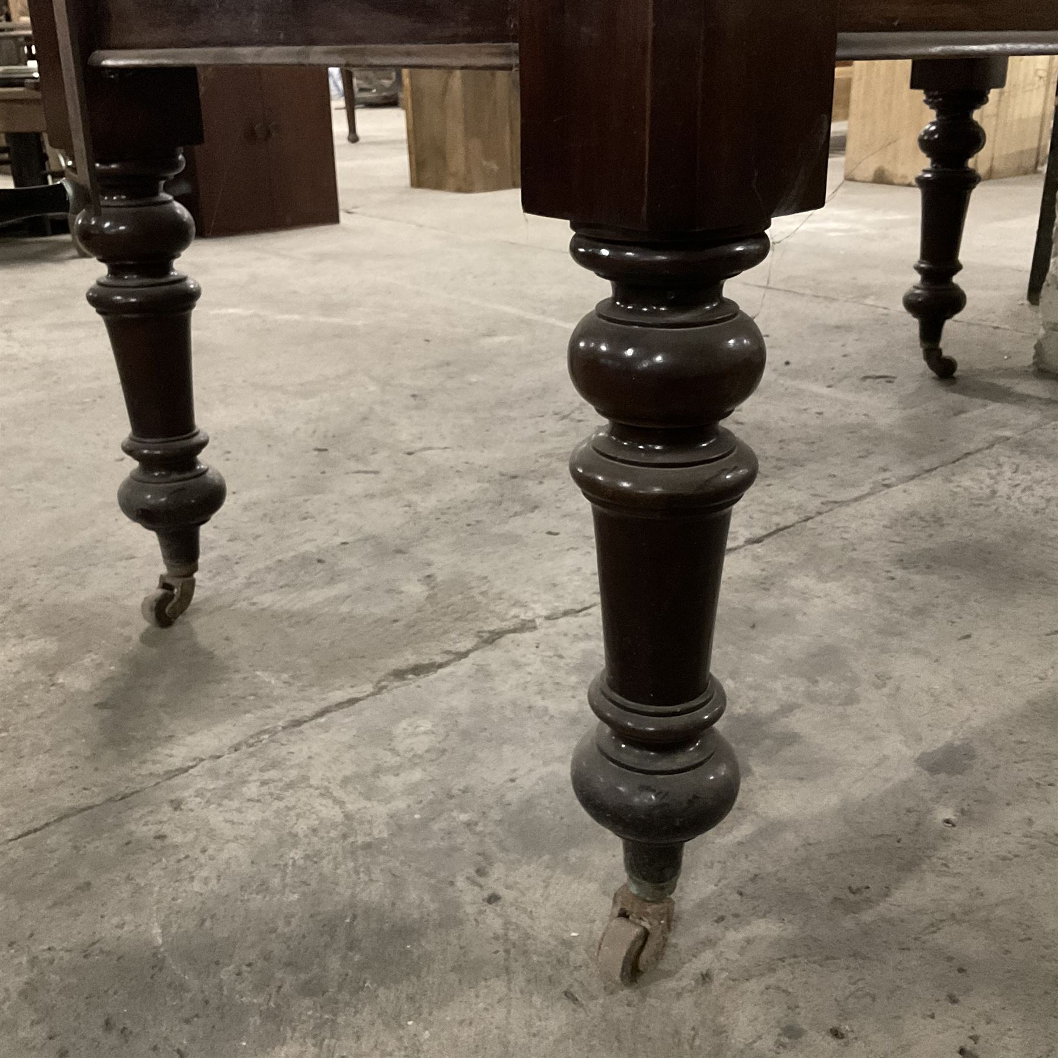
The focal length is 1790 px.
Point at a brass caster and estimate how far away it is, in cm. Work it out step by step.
Location: (633, 936)
Edge pixels: (610, 983), (650, 900)
Apparent span = sqrt((650 - 610)^2 + (983 - 900)^2) = 92 px
Real span: about 6.5 cm
Depth = focal length * real span / apparent span = 1790 * 6.5 / 92 = 126.5 cm
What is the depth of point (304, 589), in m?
1.888
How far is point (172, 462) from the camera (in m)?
1.725
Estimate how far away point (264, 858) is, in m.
1.408
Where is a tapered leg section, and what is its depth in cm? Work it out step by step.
Location: (659, 551)
Edge pixels: (628, 980), (670, 244)
Apparent span = sqrt((670 - 628)^2 + (980 - 244)^2) = 737 px
Real span: about 46.7 cm
Depth = focal length * real span / apparent span = 1790 * 46.7 / 737 = 113.4 cm
